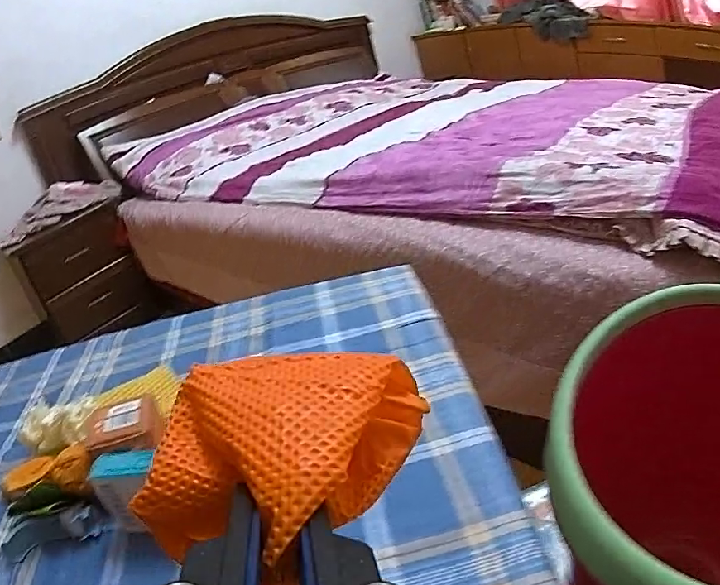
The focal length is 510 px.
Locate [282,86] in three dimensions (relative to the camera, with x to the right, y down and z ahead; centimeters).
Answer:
(-36.3, -108.5, 248.3)

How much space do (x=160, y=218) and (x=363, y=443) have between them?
156.5 centimetres

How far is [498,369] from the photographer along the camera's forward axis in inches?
32.37

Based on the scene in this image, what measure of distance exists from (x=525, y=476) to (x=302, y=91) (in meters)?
2.13

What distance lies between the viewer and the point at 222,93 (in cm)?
222.7

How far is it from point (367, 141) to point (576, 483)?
137.6 centimetres

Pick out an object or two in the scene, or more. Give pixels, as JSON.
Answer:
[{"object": "orange foam net", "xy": [281, 449]}]

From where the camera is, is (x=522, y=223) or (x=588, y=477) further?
(x=522, y=223)

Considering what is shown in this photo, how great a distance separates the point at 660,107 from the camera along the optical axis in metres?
1.20

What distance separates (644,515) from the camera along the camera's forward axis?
36.6 cm

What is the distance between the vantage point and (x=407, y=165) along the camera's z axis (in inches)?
39.58

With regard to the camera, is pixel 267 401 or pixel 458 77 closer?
pixel 267 401

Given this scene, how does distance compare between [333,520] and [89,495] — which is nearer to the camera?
[333,520]

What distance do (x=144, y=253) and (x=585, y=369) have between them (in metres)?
1.67

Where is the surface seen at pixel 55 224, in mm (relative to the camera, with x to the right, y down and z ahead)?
(-1074, -280, 1582)

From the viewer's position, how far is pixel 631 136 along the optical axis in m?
0.99

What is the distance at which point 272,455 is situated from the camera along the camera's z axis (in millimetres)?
110

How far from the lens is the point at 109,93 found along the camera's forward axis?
189.4 centimetres
